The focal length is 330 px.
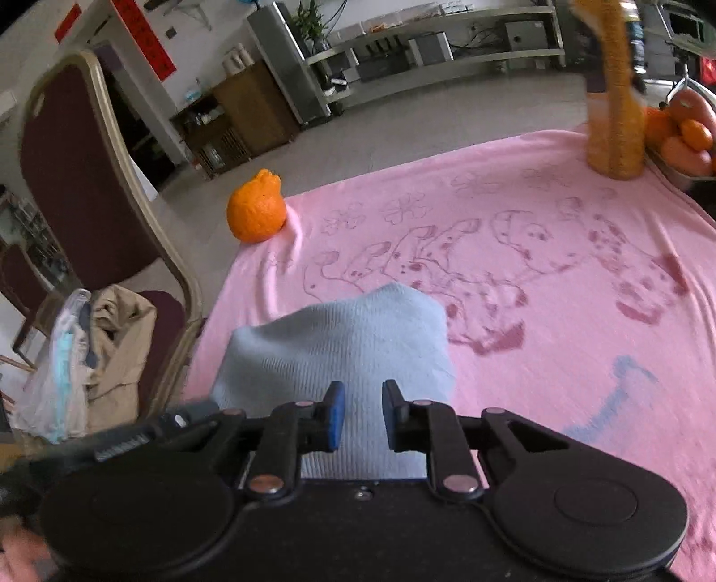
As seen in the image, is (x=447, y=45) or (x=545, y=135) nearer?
(x=545, y=135)

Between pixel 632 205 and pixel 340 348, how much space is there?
364 millimetres

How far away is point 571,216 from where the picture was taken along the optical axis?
1.008 feet

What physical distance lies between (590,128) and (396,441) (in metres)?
0.43

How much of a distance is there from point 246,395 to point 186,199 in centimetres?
256.1

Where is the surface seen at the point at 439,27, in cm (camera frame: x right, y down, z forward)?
(44.8, -170.0, 143.0)

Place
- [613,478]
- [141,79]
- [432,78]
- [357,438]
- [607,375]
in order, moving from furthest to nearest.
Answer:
[141,79]
[432,78]
[607,375]
[357,438]
[613,478]

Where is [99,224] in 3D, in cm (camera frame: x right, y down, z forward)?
(-45.1, -14.4, 41.9)

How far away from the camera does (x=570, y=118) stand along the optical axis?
110.8 cm

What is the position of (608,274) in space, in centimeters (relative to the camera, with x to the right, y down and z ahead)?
(22.9, -3.3, 25.0)

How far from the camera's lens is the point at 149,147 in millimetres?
2986

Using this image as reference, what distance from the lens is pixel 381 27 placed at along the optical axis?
1475 mm

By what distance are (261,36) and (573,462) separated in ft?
7.67

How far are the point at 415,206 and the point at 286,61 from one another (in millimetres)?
1953

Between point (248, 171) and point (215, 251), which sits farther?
point (248, 171)

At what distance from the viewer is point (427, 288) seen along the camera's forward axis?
322mm

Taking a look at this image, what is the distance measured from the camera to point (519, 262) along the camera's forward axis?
30.0 cm

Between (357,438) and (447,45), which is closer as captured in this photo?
(357,438)

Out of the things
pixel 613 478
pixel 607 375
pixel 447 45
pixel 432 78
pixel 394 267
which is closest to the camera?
pixel 613 478

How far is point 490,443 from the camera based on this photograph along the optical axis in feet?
0.26

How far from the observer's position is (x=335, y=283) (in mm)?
375

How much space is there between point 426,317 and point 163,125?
390.3 cm

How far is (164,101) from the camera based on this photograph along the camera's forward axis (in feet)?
6.98
